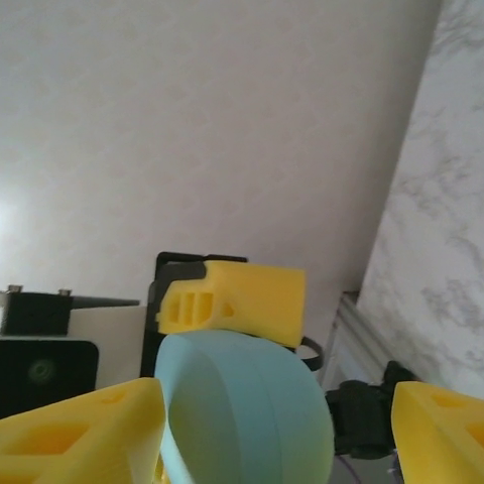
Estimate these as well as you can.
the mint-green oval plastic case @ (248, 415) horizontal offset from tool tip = 6 millimeters left
